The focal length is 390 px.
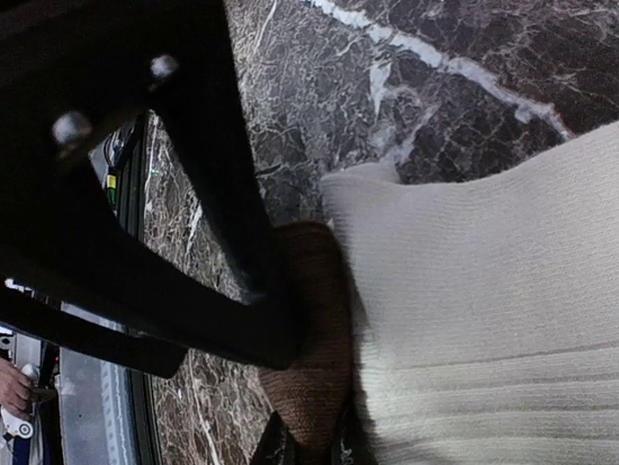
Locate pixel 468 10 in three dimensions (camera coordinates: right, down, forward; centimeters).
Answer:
(4.5, -6.3, 9.1)

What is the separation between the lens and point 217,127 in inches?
2.80

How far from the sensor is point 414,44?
105 mm

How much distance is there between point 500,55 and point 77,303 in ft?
0.347

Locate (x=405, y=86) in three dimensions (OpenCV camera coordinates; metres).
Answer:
(0.028, -0.043, 0.105)

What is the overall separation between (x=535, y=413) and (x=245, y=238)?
70 millimetres

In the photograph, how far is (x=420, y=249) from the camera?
3.57 inches

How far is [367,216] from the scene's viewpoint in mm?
105

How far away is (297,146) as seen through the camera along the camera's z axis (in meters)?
0.140

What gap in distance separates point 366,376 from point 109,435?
0.912 feet

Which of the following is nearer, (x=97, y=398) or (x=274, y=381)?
(x=274, y=381)

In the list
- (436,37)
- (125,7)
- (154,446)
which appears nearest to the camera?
(125,7)

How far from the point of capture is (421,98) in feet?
0.328

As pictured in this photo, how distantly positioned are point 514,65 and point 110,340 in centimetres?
13.1

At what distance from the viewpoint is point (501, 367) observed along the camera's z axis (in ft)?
0.231

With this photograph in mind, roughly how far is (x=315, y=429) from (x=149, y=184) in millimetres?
250

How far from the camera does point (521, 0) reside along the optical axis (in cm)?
7.9

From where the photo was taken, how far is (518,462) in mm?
62

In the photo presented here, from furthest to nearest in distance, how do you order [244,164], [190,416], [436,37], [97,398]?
[97,398] → [190,416] → [436,37] → [244,164]

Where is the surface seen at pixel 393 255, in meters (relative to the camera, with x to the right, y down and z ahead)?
(0.021, 0.006, 0.097)

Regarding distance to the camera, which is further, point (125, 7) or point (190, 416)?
point (190, 416)

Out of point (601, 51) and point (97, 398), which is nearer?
point (601, 51)

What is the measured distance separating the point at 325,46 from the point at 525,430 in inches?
5.59
